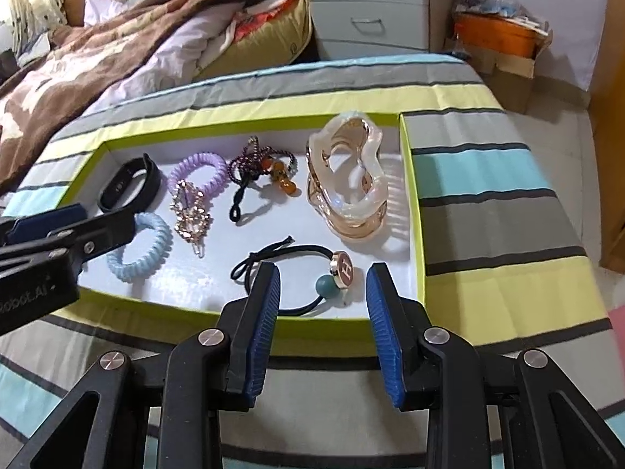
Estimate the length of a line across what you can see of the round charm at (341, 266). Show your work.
Real size ≈ 2.0 cm
Endpoints: (341, 251), (341, 289)
Size in the image = 289 - 251 = 38 px
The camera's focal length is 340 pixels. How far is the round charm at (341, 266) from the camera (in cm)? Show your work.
Depth = focal length * real size / size in the image = 340 * 2.0 / 38 = 17.9 cm
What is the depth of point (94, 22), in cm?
140.8
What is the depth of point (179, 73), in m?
0.668
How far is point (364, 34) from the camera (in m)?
0.937
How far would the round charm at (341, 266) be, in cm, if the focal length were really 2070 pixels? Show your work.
Depth = focal length * real size / size in the image = 2070 * 2.0 / 38 = 108.9 cm
